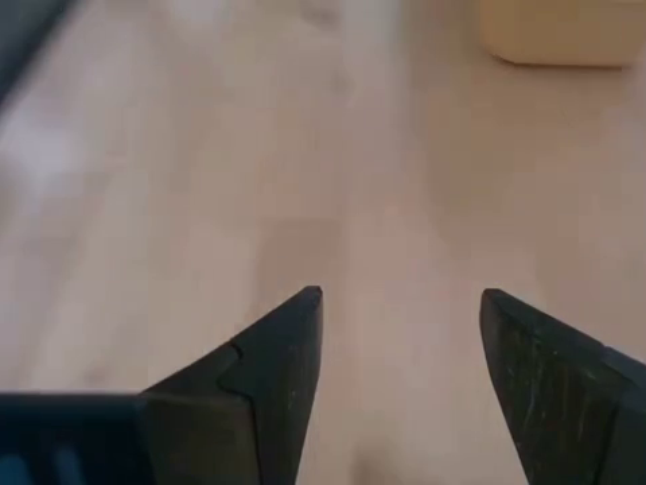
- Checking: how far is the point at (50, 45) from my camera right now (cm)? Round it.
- ~36 centimetres
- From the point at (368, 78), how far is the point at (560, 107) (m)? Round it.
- ~0.13 metres
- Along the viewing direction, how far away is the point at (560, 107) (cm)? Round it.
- ~28 centimetres
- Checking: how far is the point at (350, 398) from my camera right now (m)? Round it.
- ~0.18 metres
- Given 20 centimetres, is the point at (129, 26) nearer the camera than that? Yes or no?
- no
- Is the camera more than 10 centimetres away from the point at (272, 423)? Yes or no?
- no
